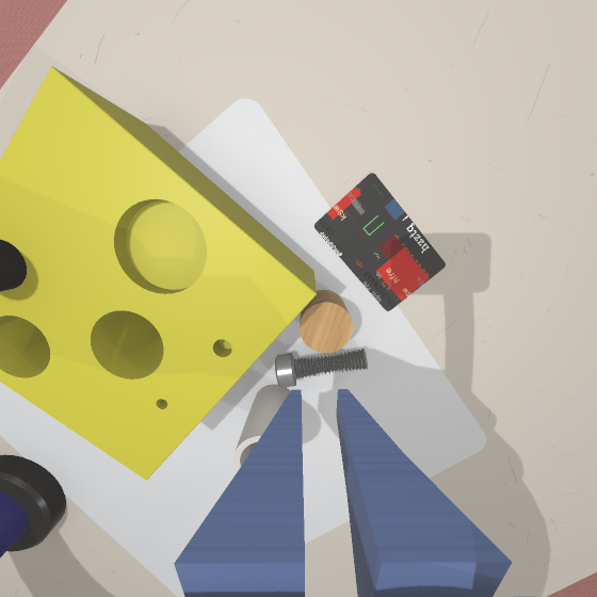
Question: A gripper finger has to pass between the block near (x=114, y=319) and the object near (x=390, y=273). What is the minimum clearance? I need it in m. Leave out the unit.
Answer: 0.020

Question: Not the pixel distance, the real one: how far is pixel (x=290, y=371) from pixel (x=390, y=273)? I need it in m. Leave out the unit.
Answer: 0.102

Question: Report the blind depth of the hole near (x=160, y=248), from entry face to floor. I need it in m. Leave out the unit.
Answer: 0.010

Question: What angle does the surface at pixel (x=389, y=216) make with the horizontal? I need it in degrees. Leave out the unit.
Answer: 0

